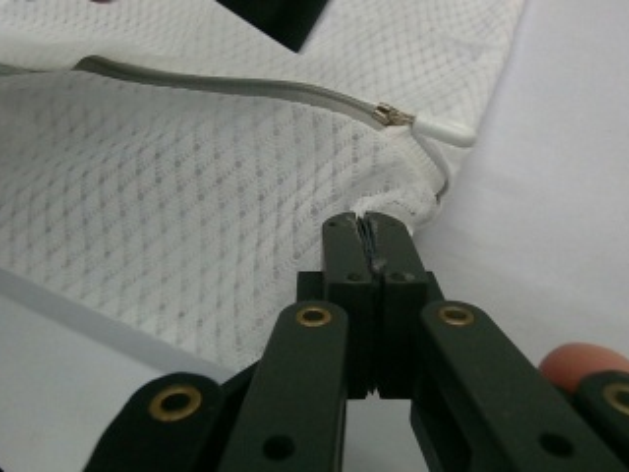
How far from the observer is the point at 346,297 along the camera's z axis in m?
0.077

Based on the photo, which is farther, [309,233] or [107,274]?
[107,274]

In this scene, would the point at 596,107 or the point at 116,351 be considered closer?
the point at 116,351

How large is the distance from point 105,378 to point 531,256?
0.144 m

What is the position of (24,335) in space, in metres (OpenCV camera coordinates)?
(-0.097, 0.033, 0.148)

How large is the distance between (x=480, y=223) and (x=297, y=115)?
0.250 ft

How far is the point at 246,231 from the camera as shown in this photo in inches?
5.05

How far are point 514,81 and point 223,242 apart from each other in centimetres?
14.7

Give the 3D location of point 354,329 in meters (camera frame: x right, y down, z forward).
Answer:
(0.007, 0.017, 0.077)

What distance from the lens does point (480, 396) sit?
0.054 m

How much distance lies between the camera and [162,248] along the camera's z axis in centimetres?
13.6

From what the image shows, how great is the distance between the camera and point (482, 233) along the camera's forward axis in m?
0.147

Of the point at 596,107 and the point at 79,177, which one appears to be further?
the point at 596,107

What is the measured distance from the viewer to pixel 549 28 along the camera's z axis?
202mm

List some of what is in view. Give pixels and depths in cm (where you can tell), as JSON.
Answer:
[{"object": "grey zipper", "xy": [244, 87]}, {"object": "small brass slider", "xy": [392, 117], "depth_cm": 11.5}, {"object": "mesh bag", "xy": [164, 197]}]

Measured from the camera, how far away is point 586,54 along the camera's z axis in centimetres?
19.0

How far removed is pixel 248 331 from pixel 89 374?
0.059 meters

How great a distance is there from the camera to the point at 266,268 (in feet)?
0.405
